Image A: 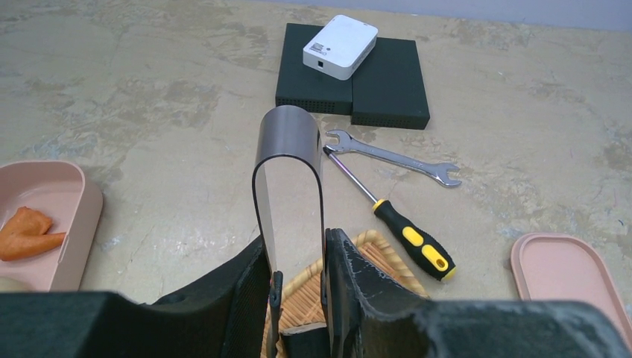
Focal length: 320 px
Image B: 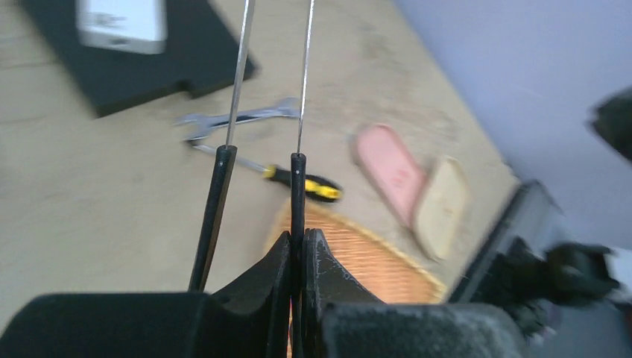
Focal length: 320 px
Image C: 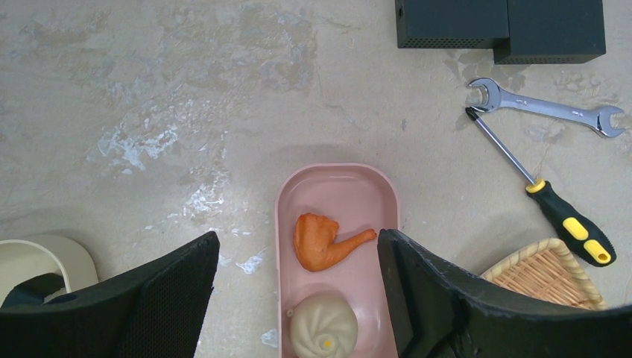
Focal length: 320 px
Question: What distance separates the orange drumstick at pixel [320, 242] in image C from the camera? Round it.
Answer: 27 cm

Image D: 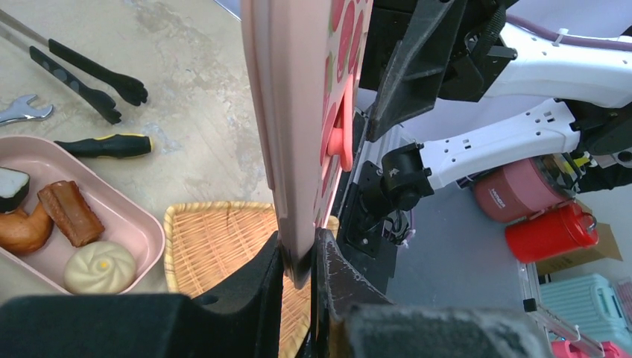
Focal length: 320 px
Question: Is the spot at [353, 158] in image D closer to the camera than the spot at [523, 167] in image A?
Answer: No

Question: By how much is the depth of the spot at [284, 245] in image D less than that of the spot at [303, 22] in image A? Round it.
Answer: 42 cm

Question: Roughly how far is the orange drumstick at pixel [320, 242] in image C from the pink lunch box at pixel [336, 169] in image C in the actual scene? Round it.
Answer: 6 cm

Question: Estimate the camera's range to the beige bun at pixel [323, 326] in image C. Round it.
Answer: 25 cm

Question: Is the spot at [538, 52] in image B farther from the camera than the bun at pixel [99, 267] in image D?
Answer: Yes

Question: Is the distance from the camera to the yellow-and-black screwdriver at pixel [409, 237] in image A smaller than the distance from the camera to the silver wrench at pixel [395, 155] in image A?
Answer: Yes

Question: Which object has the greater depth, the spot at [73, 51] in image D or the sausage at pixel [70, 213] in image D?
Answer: The spot at [73, 51] in image D

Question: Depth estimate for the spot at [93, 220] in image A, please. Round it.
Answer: 32 cm

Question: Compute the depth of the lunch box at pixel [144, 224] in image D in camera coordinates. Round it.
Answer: 35 cm

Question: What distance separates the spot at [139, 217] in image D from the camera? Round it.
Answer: 35 cm

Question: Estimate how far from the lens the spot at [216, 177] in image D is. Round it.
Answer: 46 cm

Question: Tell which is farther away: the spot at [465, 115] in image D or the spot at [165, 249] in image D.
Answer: The spot at [465, 115] in image D

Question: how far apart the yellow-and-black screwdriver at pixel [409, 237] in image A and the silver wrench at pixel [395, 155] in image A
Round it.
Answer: 12 cm

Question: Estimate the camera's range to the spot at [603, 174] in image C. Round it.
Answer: 33 cm

